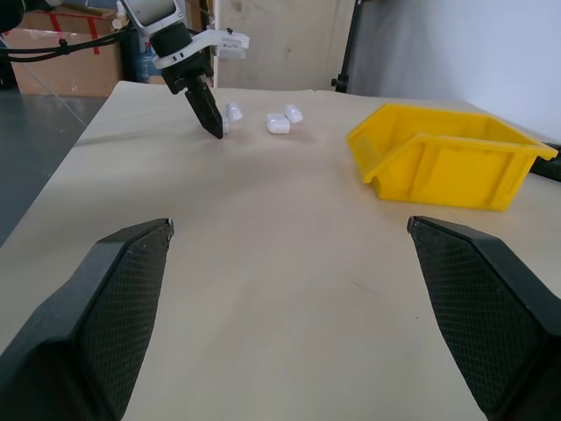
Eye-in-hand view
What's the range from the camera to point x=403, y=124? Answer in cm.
45.6 cm

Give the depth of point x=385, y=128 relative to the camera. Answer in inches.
18.0 in

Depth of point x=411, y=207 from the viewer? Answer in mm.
375 mm

